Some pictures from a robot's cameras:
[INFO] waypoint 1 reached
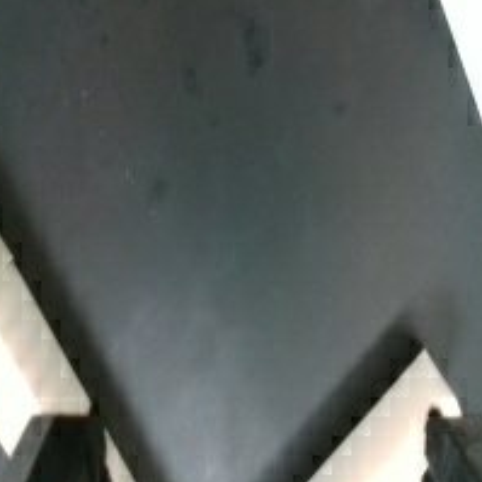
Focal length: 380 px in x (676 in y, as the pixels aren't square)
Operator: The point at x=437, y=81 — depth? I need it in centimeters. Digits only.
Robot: 18.5
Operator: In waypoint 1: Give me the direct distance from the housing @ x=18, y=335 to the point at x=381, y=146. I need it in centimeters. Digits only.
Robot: 18.0
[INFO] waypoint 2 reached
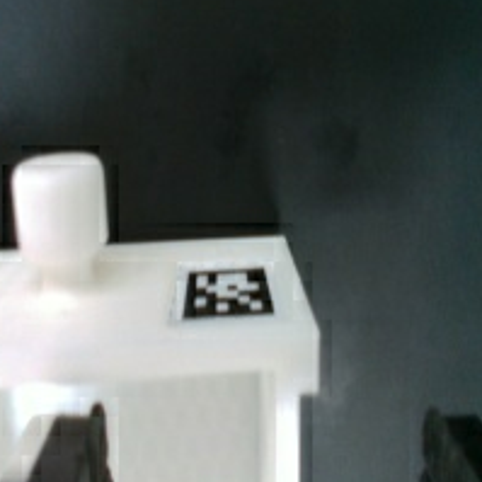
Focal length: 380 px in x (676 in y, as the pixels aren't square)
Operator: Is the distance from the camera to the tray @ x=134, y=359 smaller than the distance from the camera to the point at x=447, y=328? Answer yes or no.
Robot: yes
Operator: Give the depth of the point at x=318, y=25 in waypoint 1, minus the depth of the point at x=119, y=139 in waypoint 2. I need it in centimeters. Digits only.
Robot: 6.5
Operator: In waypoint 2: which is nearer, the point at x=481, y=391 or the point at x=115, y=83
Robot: point at x=115, y=83
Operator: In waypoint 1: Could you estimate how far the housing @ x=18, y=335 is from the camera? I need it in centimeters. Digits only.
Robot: 17.8
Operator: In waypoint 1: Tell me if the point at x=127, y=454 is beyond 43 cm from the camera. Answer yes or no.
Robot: no
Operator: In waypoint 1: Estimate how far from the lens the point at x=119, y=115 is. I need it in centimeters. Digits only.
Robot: 18.0
